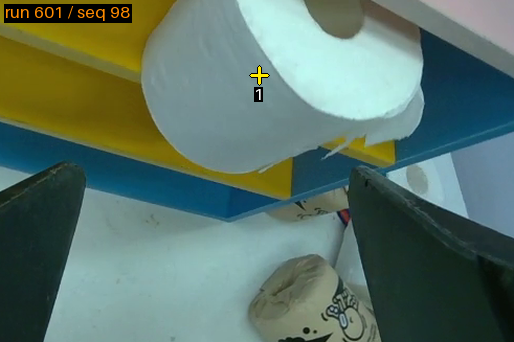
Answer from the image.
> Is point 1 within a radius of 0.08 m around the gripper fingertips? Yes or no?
Yes.
